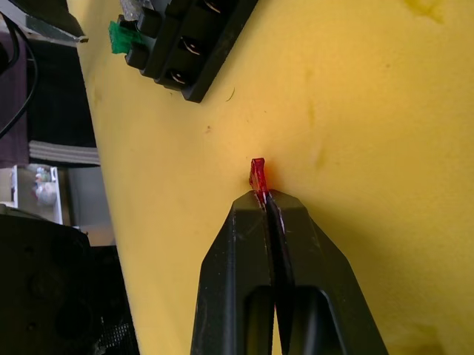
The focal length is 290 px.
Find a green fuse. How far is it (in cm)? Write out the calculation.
Pixel: (122, 37)
Edge pixels: (109, 37), (140, 37)
Span in pixels = 140 - 109 = 31 px
Actual span ≈ 1.3 cm
Depth = focal length * actual span / span in pixels = 290 * 1.3 / 31 = 12.2 cm
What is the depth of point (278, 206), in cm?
8.5
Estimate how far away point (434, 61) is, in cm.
6.6
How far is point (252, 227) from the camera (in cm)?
7.4
